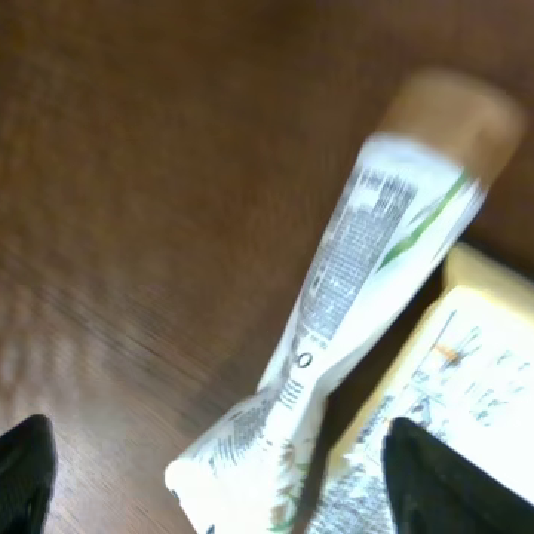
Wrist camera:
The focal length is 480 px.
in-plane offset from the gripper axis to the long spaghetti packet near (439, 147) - 7.8 cm right, then 3.9 cm up
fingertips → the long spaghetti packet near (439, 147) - 13.2 cm
